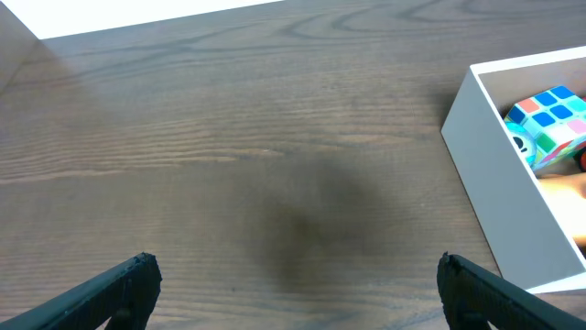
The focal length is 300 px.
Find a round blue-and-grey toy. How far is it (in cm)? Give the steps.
Location: (524, 140)
Edge pixels: (512, 122), (535, 157)
Apparent size = sqrt((535 - 512)^2 + (157 - 122)^2) = 42 px
True size: about 3.8 cm
Depth = focal length * true size / apparent size = 300 * 3.8 / 42 = 27.1 cm
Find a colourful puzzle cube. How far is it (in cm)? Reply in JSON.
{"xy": [550, 114], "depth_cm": 28.1}
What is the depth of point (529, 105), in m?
0.289
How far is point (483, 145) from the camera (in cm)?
26.4
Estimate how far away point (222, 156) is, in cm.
38.4
